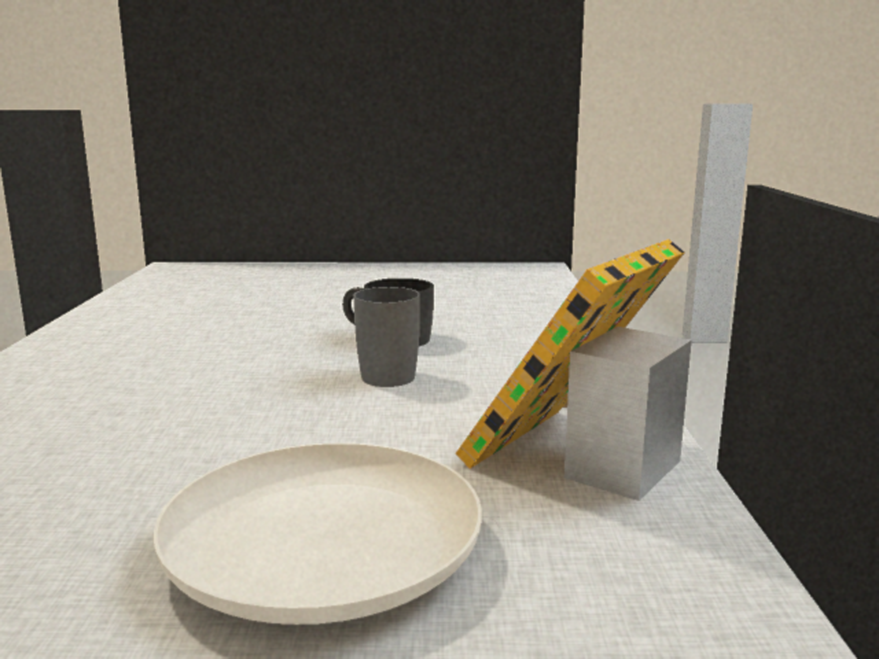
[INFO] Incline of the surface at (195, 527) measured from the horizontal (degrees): 28 degrees
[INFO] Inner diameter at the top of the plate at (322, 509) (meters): 0.174 metres
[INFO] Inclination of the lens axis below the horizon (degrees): 16 degrees
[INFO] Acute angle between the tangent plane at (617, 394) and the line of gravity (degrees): 0 degrees
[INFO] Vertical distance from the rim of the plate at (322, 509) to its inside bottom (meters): 0.020 metres
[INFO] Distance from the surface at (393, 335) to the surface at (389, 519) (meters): 0.234 metres
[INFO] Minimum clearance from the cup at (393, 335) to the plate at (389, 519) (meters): 0.166 metres
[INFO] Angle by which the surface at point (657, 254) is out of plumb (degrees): 56 degrees
